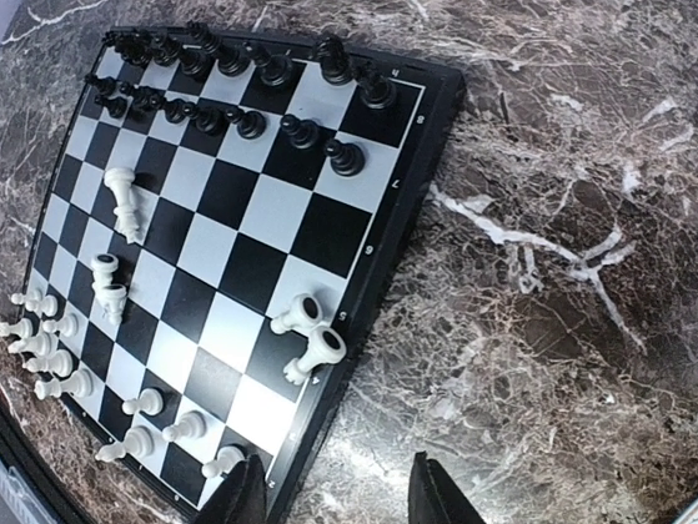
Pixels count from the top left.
Quick one: depth of point (x=687, y=154)? Answer: About 6.1 inches.
What's the camera's distance to point (x=334, y=275)? Answer: About 7.6 inches.
Looking at this photo, what's the depth of point (x=403, y=448)? Answer: About 7.6 inches.
I want to know how far point (x=331, y=339) is from the camera. Answer: About 7.1 inches.
Find the depth of point (x=195, y=45). Answer: About 9.2 inches.
what's the real distance point (x=403, y=448) to point (x=34, y=55) Answer: About 20.5 inches.
Of point (x=463, y=191) and point (x=34, y=55), which lies nearer to the camera? Answer: Point (x=463, y=191).
